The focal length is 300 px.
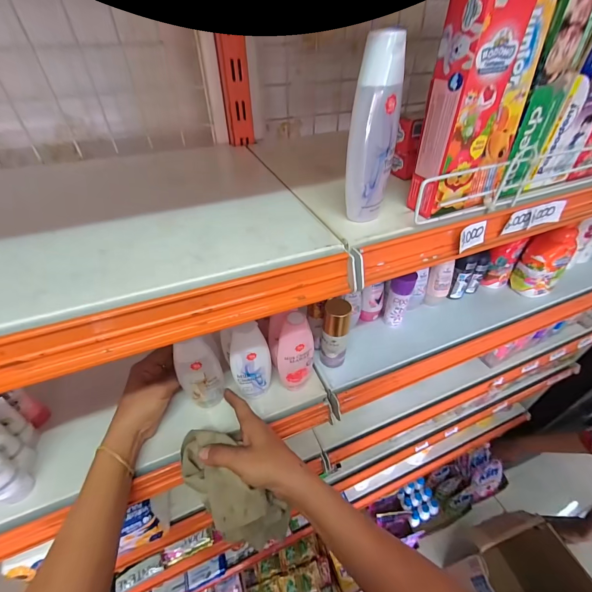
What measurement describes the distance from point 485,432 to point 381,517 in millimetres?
533

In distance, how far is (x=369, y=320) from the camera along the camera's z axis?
0.521 metres

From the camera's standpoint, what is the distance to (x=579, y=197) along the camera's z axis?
0.342m

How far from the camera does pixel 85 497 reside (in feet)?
0.966

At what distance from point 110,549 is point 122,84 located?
561 mm

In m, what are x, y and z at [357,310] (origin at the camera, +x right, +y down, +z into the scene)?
(0.098, 0.023, 0.480)

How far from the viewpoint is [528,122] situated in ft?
0.886

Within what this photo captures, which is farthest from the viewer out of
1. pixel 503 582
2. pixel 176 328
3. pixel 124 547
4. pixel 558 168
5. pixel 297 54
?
pixel 503 582

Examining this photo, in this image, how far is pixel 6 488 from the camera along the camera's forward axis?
31.6 cm

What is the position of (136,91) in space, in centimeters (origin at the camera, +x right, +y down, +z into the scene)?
(-22.9, -29.3, 43.1)

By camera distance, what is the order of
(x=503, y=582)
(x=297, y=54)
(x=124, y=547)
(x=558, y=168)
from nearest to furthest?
(x=558, y=168) < (x=124, y=547) < (x=297, y=54) < (x=503, y=582)

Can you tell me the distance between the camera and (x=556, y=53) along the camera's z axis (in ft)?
0.793

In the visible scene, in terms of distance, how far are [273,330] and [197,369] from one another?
0.346ft

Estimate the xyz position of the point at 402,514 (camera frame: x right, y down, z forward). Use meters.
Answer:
(0.434, 0.893, 1.229)

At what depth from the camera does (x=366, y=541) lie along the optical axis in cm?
28.8

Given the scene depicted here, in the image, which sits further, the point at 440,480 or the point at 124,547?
the point at 440,480

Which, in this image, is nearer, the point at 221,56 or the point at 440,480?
the point at 221,56

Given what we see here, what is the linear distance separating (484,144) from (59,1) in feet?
1.653

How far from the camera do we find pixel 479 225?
297 mm

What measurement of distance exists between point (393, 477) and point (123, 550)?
81.1 cm

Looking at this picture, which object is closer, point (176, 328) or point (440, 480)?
point (176, 328)

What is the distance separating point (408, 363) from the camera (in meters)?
0.468

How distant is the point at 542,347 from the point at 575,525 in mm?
1272
